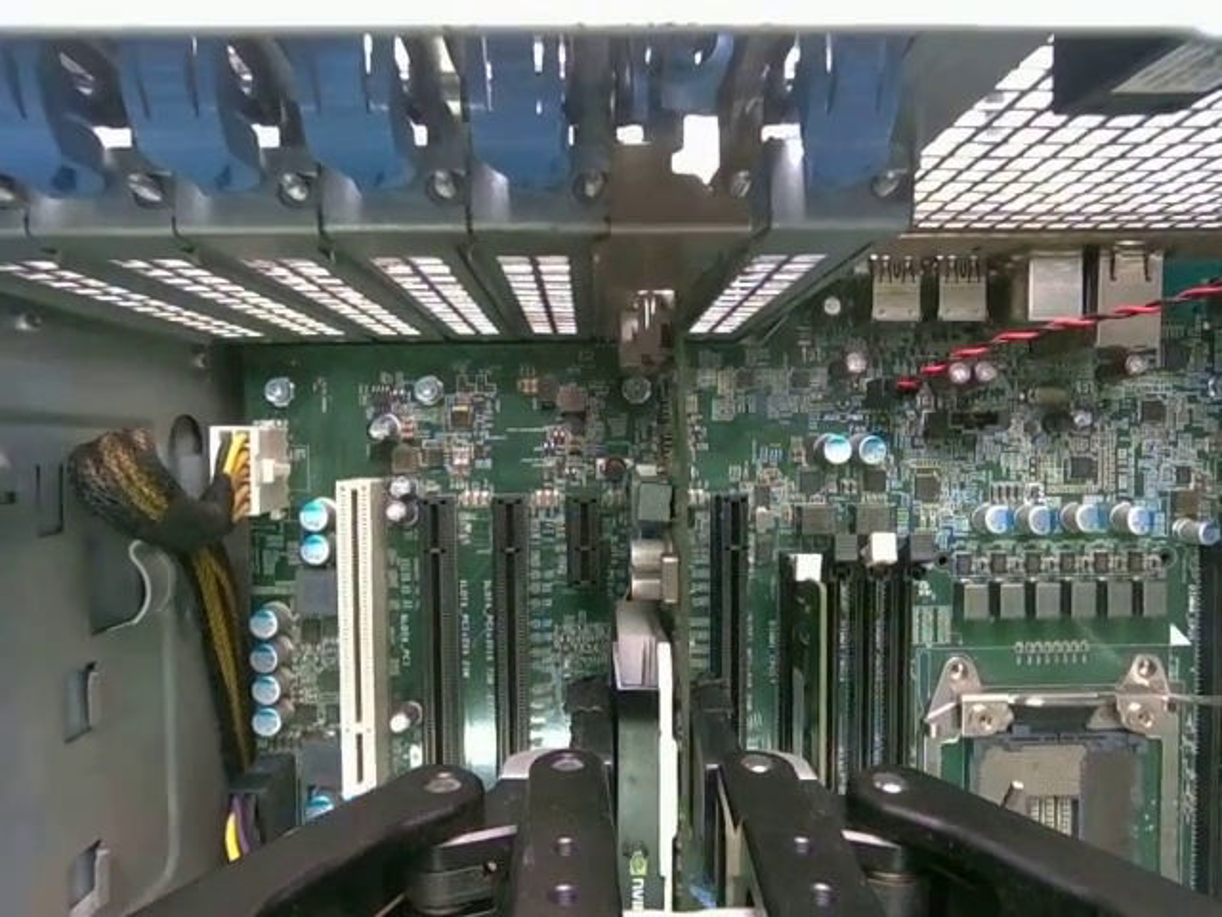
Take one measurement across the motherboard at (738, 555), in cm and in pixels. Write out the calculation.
Actual span ~ 27.5 cm
Edges: (254, 520), (1202, 590)
Span in pixels = sqrt((1202 - 254)**2 + (590 - 520)**2) = 951 px
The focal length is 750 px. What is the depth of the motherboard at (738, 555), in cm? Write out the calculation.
Depth = focal length * actual span / span in pixels = 750 * 27.5 / 951 = 21.7 cm
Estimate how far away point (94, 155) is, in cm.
9.7
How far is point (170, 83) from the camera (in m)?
0.09
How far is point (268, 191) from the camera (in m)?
0.10
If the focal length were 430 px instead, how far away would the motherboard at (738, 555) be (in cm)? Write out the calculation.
Depth = focal length * actual span / span in pixels = 430 * 27.5 / 951 = 12.4 cm
